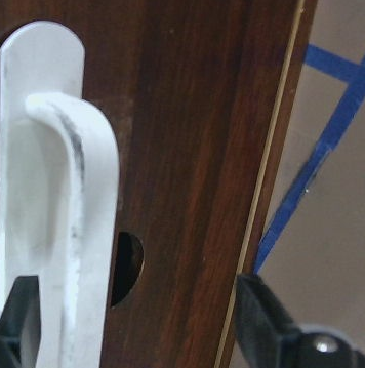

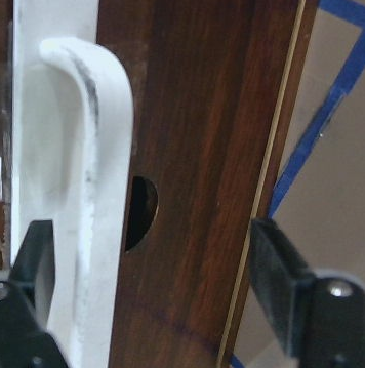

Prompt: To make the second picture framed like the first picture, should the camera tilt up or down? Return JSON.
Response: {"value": "up"}

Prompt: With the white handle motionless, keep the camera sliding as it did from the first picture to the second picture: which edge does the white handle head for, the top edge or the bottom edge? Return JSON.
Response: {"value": "the top edge"}

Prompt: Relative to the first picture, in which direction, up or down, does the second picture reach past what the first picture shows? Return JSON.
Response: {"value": "down"}

